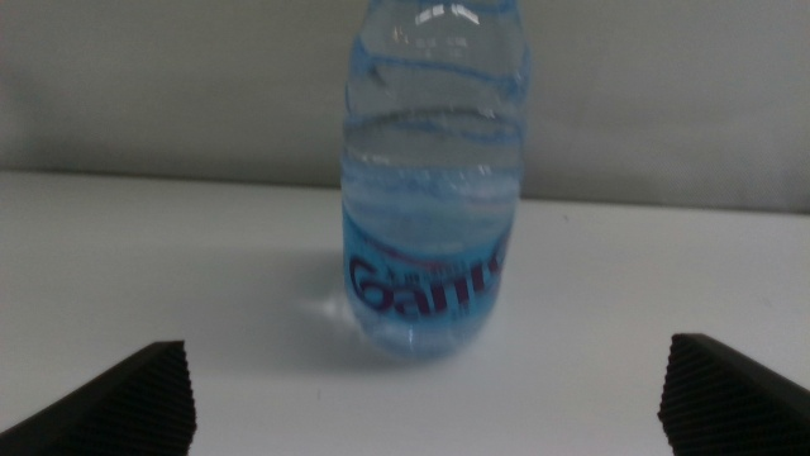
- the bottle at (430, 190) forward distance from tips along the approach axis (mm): 72
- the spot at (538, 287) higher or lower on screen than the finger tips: higher
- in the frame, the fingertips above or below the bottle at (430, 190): below
